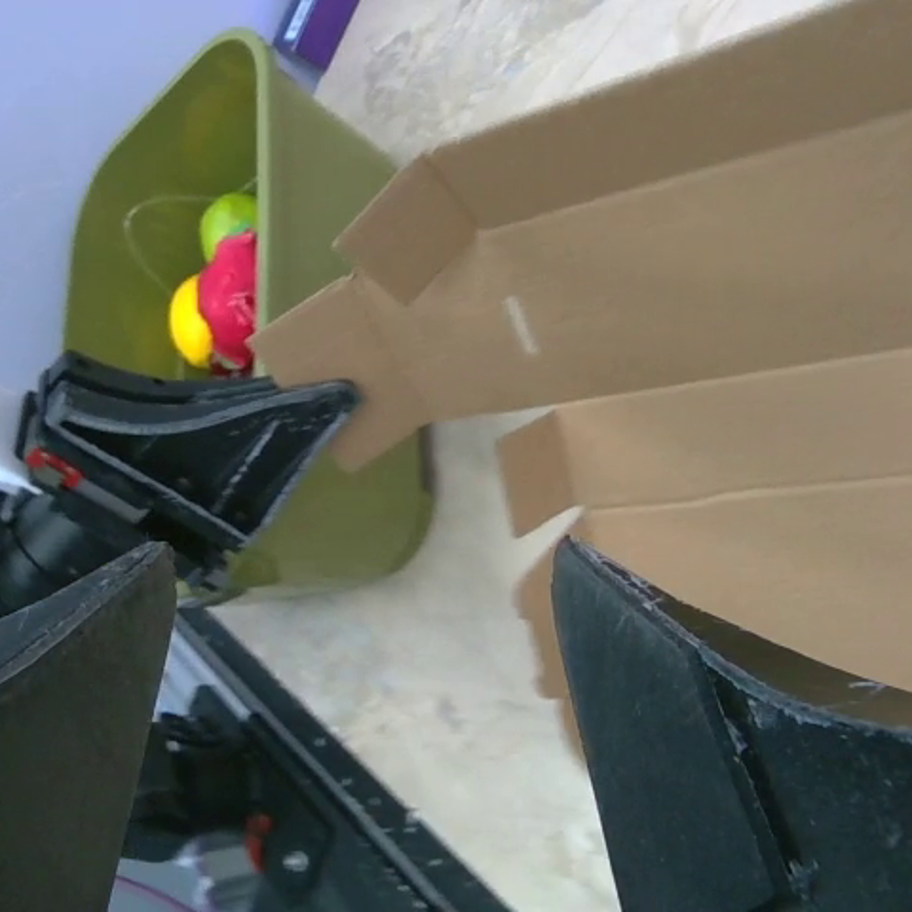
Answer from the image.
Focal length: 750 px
1. With respect to the gripper, is the box seen at (696, 257) located on the left or on the right?
right
2. Looking down the gripper's axis, how far ahead of the tips is the box seen at (696, 257)?
13.0 centimetres
